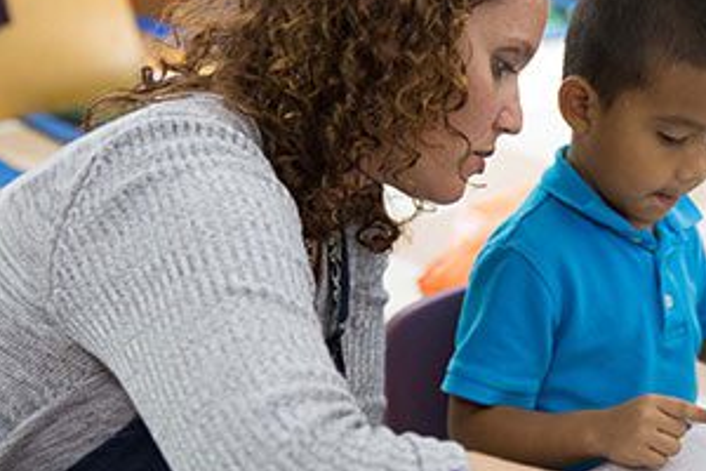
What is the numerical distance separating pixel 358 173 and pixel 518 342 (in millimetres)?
388

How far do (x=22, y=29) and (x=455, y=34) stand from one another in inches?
128

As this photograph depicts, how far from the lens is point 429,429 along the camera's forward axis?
5.24ft

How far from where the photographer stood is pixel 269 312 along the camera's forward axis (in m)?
0.86

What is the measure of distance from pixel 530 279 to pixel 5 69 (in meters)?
2.94

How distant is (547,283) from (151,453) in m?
0.53

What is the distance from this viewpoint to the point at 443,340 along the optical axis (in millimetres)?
1558

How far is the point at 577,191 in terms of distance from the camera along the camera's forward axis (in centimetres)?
147

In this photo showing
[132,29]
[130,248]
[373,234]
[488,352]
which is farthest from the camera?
[132,29]

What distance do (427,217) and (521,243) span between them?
2119 millimetres

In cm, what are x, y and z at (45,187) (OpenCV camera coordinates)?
(-21, -3, 103)

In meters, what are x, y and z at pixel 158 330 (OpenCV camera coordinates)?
(-0.11, 0.06, 0.88)

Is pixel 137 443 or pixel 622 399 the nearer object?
pixel 137 443

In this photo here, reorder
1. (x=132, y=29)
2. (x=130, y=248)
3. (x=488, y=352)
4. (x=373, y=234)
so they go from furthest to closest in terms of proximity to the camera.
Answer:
(x=132, y=29)
(x=488, y=352)
(x=373, y=234)
(x=130, y=248)

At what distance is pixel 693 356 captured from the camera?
5.16 ft

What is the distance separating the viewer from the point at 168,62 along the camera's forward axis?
3.94 feet

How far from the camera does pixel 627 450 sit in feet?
3.98

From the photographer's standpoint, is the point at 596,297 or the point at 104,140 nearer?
the point at 104,140

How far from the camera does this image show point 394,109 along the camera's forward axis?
1052 millimetres

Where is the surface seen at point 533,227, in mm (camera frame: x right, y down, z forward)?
(181, -8, 1465)

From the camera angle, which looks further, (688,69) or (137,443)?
(688,69)

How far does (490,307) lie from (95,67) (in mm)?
3003

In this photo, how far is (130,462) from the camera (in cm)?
105
